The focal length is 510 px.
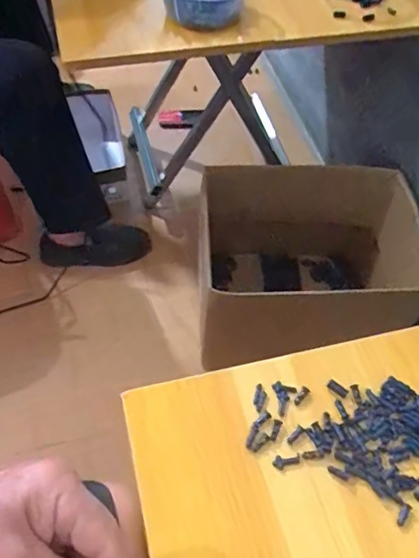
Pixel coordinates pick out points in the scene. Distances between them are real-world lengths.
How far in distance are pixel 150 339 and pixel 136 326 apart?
4.1 cm

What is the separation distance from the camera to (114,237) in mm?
1121

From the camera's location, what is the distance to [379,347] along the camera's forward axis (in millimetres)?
442

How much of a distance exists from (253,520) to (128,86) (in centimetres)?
140.8

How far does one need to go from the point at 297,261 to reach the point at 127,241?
14.89 inches

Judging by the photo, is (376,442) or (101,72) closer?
(376,442)

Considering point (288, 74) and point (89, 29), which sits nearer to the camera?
point (89, 29)

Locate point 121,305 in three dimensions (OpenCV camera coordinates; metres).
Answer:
(-0.187, 0.057, 1.080)

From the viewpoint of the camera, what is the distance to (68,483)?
0.26 metres

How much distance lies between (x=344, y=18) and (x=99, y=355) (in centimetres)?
73.0

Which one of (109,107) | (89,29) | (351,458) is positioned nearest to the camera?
(351,458)

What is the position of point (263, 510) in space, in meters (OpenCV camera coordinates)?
(0.040, 0.171, 0.372)

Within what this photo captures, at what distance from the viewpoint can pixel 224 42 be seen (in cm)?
75.5

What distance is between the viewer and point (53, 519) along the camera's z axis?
252mm

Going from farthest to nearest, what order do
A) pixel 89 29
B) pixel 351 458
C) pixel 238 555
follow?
pixel 89 29, pixel 351 458, pixel 238 555

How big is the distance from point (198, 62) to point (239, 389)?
116.1 cm

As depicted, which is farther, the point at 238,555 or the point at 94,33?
the point at 94,33

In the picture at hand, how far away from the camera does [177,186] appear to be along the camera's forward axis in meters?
1.21

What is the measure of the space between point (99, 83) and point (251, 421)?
50.91 inches

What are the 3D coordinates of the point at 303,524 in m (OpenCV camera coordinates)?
(0.068, 0.178, 0.366)

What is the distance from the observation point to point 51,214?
1.08 metres

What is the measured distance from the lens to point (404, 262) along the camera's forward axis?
3.479 ft

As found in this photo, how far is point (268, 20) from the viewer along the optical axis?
75.4cm
